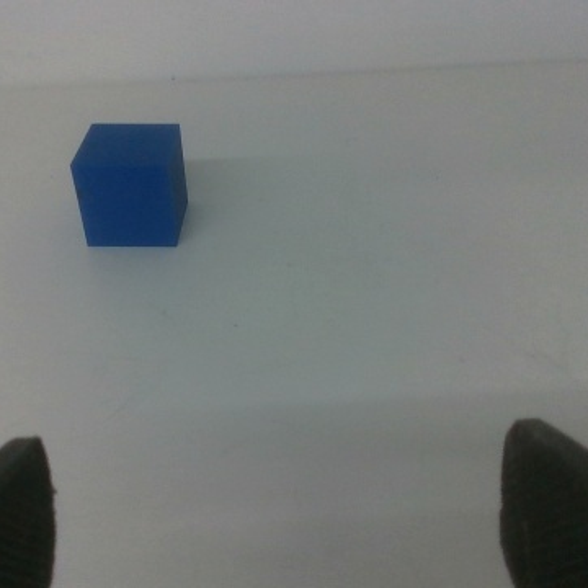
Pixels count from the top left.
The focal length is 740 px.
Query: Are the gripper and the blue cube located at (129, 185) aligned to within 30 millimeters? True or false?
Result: False.
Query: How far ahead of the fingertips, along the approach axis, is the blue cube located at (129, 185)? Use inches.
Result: The blue cube located at (129, 185): 10.4 inches.
